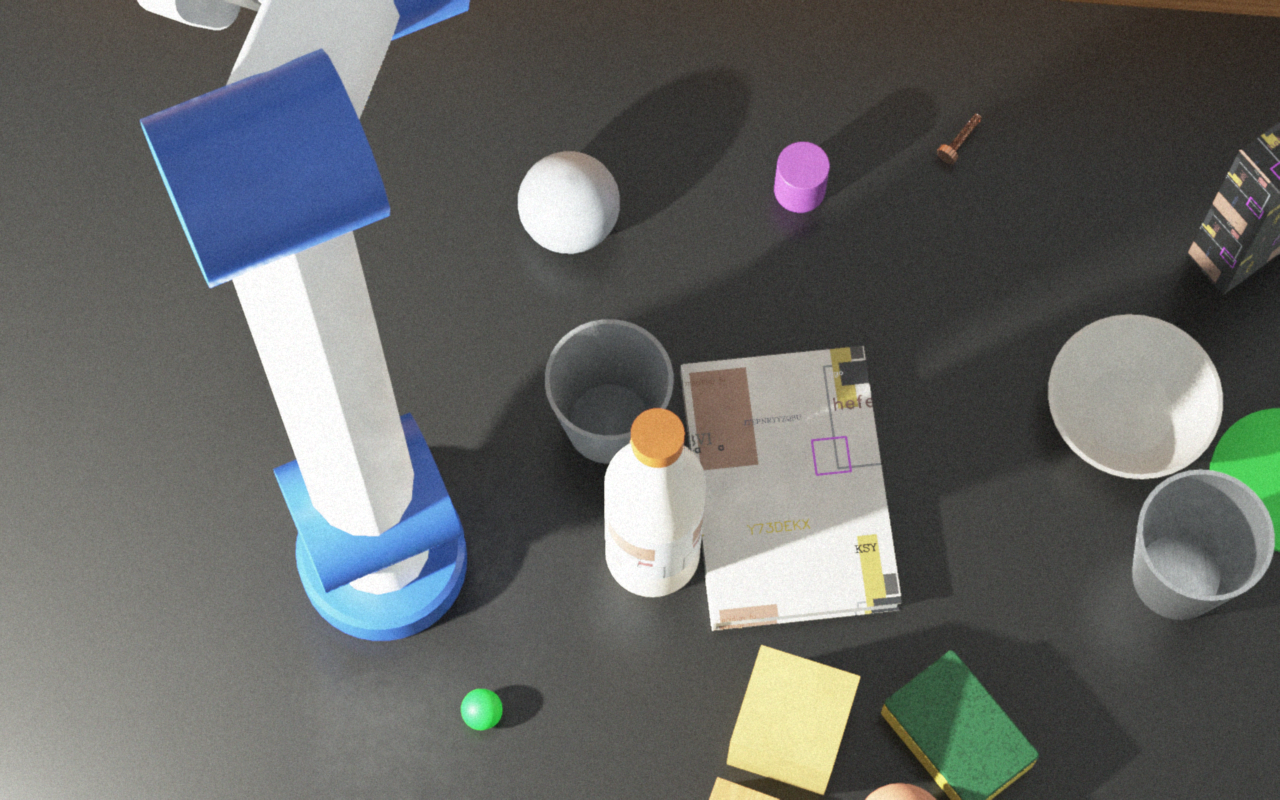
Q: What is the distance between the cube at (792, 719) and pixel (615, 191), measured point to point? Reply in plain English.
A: Around 0.37 m.
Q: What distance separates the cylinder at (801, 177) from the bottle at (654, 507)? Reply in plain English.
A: approx 0.31 m
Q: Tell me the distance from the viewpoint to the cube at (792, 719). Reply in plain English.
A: The cube at (792, 719) sits about 1.66 m away.
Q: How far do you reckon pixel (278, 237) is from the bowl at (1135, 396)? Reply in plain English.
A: Around 0.76 m, point to point.
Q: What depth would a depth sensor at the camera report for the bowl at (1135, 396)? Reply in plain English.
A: Its depth is about 1.79 m.
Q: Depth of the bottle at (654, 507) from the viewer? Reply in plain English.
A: It's about 1.60 m away.
